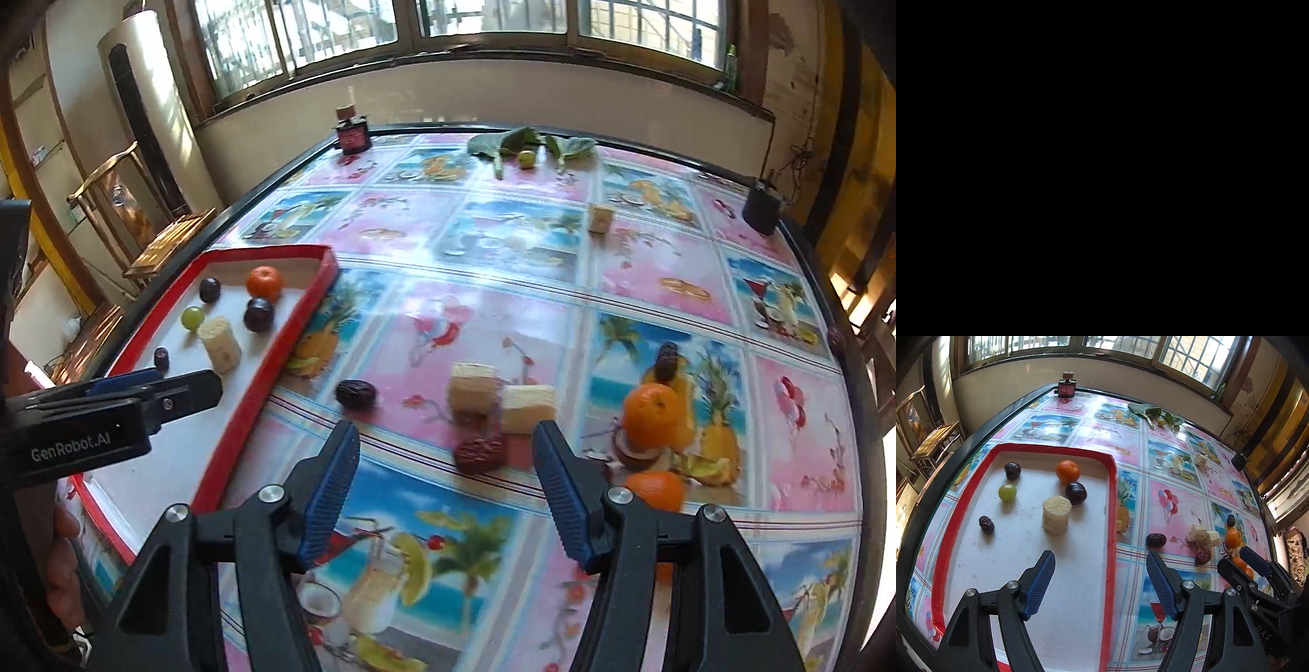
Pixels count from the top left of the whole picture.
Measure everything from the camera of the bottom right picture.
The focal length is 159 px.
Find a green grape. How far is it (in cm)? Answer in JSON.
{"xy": [1008, 491], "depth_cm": 17.7}
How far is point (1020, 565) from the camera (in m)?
0.154
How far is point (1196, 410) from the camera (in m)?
0.910
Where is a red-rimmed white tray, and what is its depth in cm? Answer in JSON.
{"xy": [1112, 501], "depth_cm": 19.4}
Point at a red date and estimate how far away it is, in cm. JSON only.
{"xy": [986, 525], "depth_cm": 15.2}
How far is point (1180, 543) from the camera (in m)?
0.208
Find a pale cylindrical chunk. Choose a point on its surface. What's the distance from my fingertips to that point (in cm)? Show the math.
Where the fingertips would meet: at (1100, 552), depth ≈ 13.1 cm
Pale cylindrical chunk: at (1057, 514), depth ≈ 15.4 cm
Forward = object depth - fingertip depth = 15.4 - 13.1 = 2.3 cm
Right of the fingertips ≈ -4.3 cm
Down from the fingertips ≈ -3.1 cm
Total distance = √(forward² + right² + down²) = √(2.3² + (-4.3)² + (-3.1)²) = 5.8 cm
